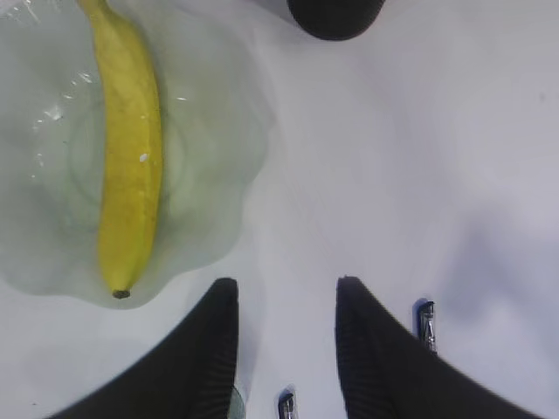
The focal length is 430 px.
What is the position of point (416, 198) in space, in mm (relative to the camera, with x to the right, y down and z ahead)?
(112, 3, 356)

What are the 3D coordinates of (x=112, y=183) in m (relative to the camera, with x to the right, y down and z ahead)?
(-0.118, -0.008, 0.303)

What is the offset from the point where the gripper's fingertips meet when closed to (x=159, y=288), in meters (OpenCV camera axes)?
(-0.095, 0.039, 0.209)

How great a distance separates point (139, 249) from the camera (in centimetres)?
29.3

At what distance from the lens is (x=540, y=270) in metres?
0.35

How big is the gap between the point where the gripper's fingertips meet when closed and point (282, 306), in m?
0.23

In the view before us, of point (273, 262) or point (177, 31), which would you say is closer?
point (177, 31)

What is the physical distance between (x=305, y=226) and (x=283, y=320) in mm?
77

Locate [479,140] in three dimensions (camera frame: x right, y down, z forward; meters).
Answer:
(0.167, -0.046, 0.361)

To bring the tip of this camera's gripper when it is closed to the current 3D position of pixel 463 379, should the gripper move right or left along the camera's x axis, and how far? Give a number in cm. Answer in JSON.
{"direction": "right", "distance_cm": 2.8}

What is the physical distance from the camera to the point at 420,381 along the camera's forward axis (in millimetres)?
71

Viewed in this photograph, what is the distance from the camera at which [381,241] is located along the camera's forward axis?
35.2 centimetres

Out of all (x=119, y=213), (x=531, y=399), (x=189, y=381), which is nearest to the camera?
(x=189, y=381)

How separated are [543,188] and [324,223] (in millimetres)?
185

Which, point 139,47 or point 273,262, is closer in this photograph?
point 139,47

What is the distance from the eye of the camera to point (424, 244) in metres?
0.35

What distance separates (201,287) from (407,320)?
0.17 m

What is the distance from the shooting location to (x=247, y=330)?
1.124 feet

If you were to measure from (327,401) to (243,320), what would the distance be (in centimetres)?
9.1

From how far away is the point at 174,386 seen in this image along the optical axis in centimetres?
7.0

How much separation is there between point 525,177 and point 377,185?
0.12 metres

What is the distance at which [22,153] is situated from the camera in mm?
328

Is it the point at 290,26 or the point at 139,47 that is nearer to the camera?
the point at 139,47

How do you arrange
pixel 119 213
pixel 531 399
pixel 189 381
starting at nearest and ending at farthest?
pixel 189 381 < pixel 119 213 < pixel 531 399

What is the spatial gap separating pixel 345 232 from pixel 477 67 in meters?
0.18

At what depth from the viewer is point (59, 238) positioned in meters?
0.32

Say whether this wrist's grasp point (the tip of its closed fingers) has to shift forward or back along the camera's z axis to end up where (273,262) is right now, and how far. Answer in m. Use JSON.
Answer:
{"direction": "forward", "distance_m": 0.227}
